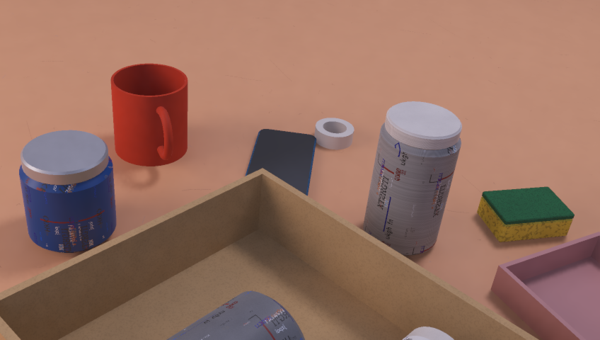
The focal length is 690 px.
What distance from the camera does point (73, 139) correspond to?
0.678 metres

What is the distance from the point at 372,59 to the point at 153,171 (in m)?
0.487

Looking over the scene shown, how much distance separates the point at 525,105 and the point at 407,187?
18.61 inches

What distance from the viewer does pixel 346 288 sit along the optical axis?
2.198ft

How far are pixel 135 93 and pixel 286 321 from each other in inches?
17.60

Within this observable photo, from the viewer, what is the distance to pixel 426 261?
28.50 inches

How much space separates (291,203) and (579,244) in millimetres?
311

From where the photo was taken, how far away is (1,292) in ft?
1.731

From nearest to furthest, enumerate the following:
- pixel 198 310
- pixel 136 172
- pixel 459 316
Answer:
pixel 459 316 → pixel 198 310 → pixel 136 172

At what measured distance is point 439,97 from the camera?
1058mm

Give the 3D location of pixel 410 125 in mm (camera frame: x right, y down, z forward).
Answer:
(106, -43, 663)

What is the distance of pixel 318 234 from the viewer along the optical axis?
0.671 m

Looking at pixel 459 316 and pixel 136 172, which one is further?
pixel 136 172

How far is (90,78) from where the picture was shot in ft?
3.285

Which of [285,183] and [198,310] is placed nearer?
[198,310]

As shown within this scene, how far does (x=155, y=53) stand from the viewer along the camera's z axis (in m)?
1.095

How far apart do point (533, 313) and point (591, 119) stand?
0.501 meters

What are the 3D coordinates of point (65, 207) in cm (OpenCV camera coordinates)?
(-22.1, 3.6, 64.6)

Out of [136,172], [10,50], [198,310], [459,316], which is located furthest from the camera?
[10,50]

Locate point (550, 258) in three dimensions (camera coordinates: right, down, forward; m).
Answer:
(0.260, 0.092, 0.712)

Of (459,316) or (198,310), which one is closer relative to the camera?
(459,316)

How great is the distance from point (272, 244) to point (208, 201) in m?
0.099

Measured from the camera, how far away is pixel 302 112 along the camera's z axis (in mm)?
976
